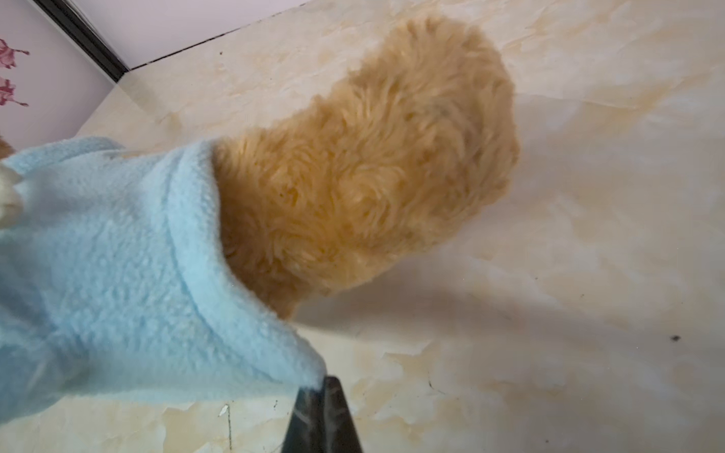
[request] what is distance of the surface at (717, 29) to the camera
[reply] 21.6 centimeters
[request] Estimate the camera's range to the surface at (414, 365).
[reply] 18.2 centimeters
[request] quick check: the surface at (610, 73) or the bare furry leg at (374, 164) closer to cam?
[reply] the bare furry leg at (374, 164)
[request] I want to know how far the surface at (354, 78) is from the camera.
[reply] 11.2 centimeters
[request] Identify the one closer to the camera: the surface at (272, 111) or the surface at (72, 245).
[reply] the surface at (72, 245)
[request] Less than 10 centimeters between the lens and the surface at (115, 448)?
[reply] no
